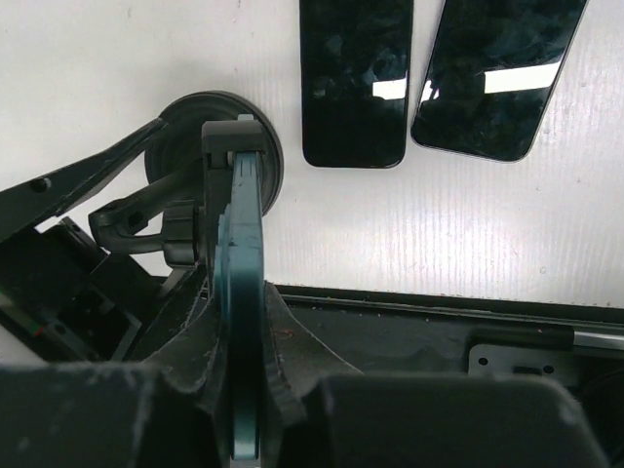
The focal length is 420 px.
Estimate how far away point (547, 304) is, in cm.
28.0
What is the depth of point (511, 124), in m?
0.25
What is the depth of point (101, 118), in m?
0.38
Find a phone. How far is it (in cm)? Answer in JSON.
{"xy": [355, 33], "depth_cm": 27.0}
